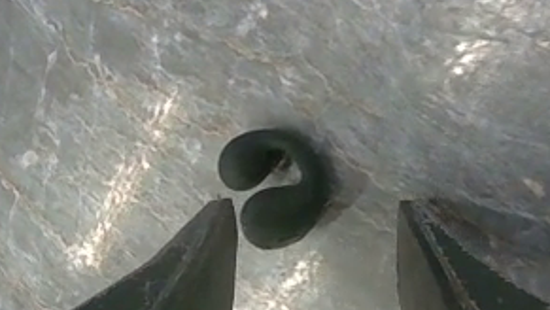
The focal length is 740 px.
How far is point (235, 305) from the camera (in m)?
0.186
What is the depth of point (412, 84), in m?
0.148
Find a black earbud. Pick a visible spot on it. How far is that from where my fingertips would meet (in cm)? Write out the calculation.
Where the fingertips would meet: pixel (317, 220), depth ≈ 14.9 cm
Black earbud: pixel (278, 218), depth ≈ 16.1 cm
Ahead = object depth - fingertip depth = 16.1 - 14.9 = 1.2 cm
Right of the fingertips ≈ -0.9 cm
Down from the fingertips ≈ 0.1 cm
Straight-line distance = √(ahead² + right² + down²) = √(1.2² + (-0.9)² + 0.1²) = 1.5 cm
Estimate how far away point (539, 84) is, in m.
0.133
